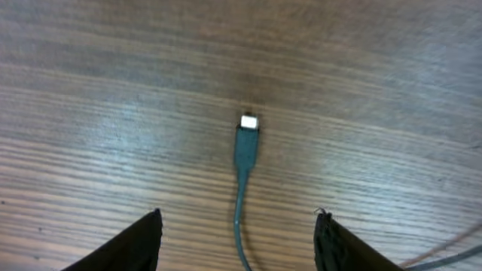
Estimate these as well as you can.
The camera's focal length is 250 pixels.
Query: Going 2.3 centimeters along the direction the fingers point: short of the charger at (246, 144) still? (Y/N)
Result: Y
